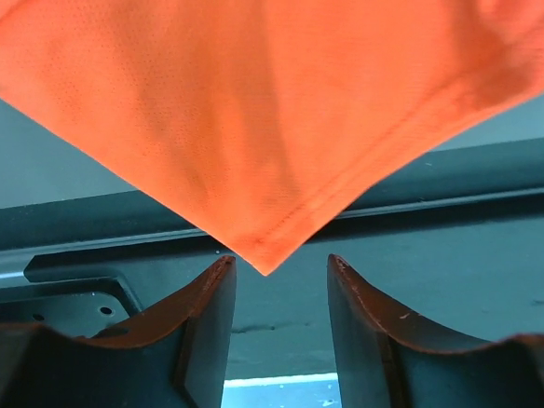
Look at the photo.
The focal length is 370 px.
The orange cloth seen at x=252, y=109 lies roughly 61 mm from the fingertips.
